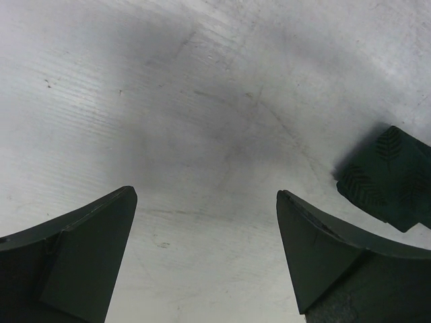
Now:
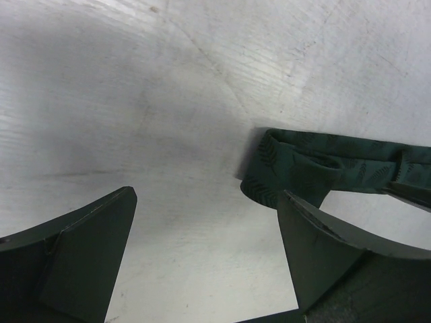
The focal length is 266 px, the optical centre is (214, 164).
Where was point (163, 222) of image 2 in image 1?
[224, 258]
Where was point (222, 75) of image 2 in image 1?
[299, 147]
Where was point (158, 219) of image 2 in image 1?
[220, 255]
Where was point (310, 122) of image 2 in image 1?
hidden
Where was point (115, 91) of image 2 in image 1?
[204, 154]
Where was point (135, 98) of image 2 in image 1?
[219, 160]
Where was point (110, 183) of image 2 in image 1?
[187, 221]
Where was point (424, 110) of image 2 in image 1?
out of view
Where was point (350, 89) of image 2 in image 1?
out of view
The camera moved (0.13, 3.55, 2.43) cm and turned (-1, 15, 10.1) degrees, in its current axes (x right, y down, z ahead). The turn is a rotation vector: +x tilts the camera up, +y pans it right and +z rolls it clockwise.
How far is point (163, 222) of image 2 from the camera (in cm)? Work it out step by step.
In image 1: (224, 258)
Lens distortion: small
Corrected for the turn = (224, 258) rotated by (1, -15, -10.1) degrees = (170, 257)
Shift in y = 257 - 222 = 35 px
Pixels from centre = 257 - 164 = 93 px
Depth = (focal length × move down - pixels from centre × move ahead) / shift = (266 × 3.55 - 93 × 2.43) / 35 = (944.3 - 225.99) / 35 = 718.31 / 35 = 20.5 cm
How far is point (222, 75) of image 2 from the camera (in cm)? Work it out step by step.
In image 1: (299, 147)
Lens distortion: small
Corrected for the turn = (299, 147) rotated by (1, -15, -10.1) degrees = (223, 135)
Shift in y = 135 - 75 = 60 px
Pixels from centre = 135 - 164 = -29 px
Depth = (focal length × move down - pixels from centre × move ahead) / shift = (266 × 3.55 - (-29) × 2.43) / 60 = (944.3 - (-70.47)) / 60 = 1014.77 / 60 = 16.9 cm
